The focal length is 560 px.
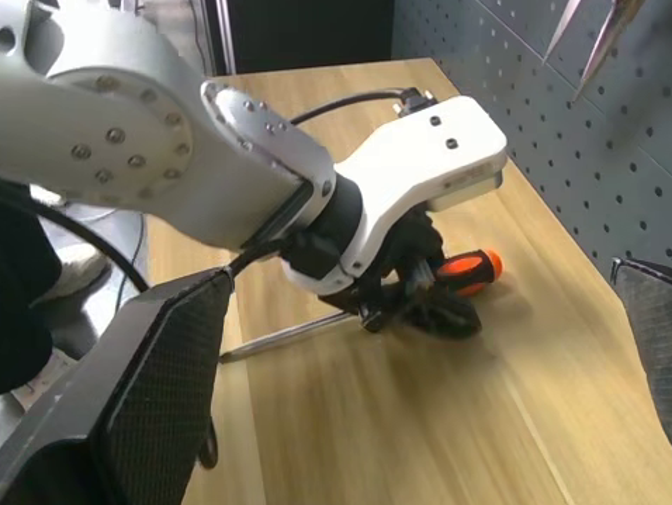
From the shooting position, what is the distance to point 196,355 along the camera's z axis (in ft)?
0.29

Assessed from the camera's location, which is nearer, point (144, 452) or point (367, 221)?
point (144, 452)

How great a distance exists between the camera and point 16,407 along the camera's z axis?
100.8 centimetres

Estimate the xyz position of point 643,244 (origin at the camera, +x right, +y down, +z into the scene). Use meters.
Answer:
(0.180, -0.005, 0.312)

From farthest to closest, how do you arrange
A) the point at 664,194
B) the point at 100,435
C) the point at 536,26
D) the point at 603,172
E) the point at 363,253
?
the point at 536,26
the point at 603,172
the point at 664,194
the point at 363,253
the point at 100,435

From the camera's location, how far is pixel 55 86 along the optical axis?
0.540 feet

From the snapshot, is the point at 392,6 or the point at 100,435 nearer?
the point at 100,435

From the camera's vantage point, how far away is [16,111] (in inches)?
6.56

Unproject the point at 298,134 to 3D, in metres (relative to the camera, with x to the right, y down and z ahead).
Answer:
(-0.015, -0.050, 0.236)

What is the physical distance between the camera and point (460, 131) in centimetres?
25.0

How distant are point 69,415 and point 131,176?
5.71 inches

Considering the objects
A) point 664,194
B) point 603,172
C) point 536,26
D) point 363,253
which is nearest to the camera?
point 363,253

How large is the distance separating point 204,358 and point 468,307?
0.815 ft

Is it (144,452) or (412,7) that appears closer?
(144,452)

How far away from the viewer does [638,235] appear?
1.030 feet

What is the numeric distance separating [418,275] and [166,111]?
145 mm

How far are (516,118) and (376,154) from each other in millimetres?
218

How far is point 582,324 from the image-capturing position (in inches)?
12.88

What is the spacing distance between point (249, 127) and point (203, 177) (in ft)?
0.09

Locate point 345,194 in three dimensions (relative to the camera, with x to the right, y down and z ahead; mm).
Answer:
(5, -26, 250)

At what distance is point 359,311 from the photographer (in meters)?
0.30

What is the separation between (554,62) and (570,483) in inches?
10.54

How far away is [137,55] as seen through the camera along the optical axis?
0.17 meters
